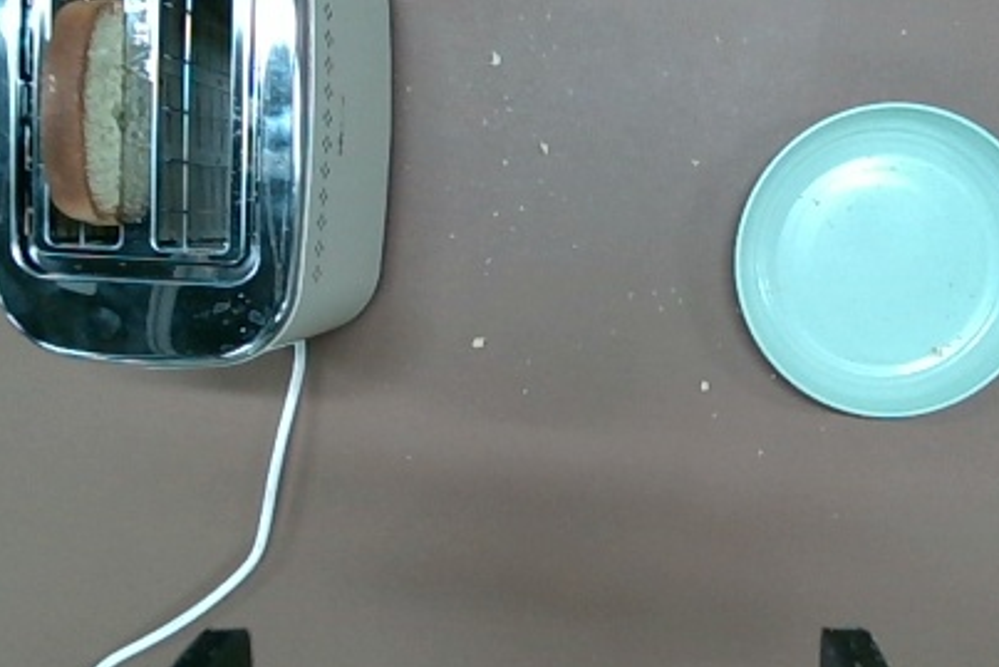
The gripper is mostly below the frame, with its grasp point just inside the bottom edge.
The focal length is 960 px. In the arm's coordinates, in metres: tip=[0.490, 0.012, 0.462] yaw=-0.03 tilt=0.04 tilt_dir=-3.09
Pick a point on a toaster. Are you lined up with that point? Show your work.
Toaster: pixel (259, 88)
Where the gripper would land: (614, 315)
Error right in the picture ≈ -0.158 m
Error up in the picture ≈ 0.131 m
Picture right, in the arm's axes = (cos(yaw), sin(yaw)) = (cos(-0.03), sin(-0.03)) = (1.000, -0.030)
Picture up, in the arm's axes = (-sin(yaw), cos(yaw)) = (0.030, 1.000)
Move = error right * picture right + error up * picture up = -0.158 * (1.000, -0.030) + 0.131 * (0.030, 1.000) = (-0.154, 0.136) m
Goal = tip + move = (0.490, 0.012) + (-0.154, 0.136) = (0.336, 0.148) m
Distance to move = sqrt((-0.154)^2 + 0.136^2) = 0.205 m
Lined up (within 0.02 m)? 0.205 >= 0.02, so no
